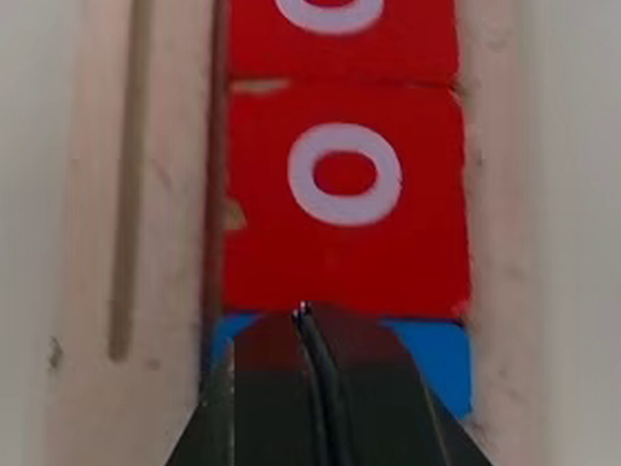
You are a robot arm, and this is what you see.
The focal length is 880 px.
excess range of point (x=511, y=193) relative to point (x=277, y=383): 4.7 cm
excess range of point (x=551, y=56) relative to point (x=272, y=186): 2.3 cm
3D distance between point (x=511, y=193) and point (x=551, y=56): 2.3 cm
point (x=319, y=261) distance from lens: 10.1 cm
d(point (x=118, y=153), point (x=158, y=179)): 0.6 cm
